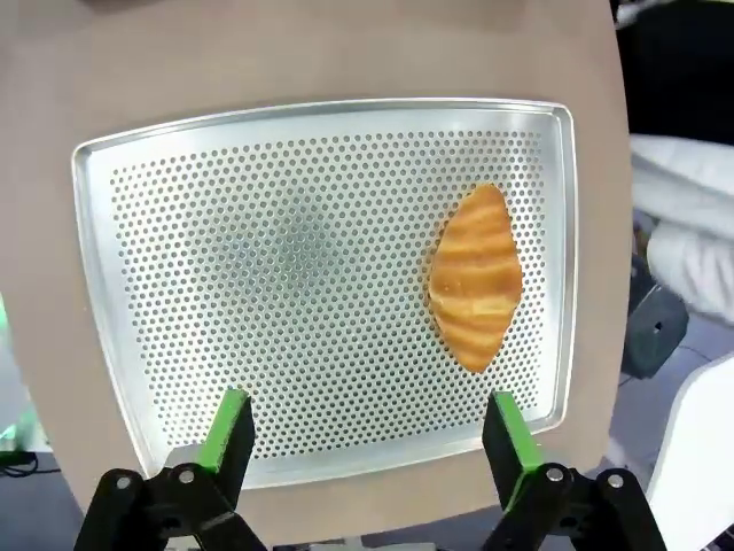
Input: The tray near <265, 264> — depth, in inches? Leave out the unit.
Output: 11.9
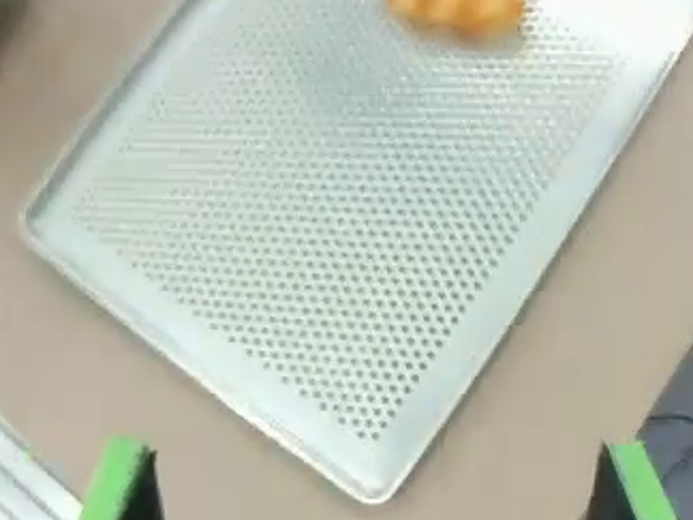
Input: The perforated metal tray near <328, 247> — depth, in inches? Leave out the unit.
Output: 18.5
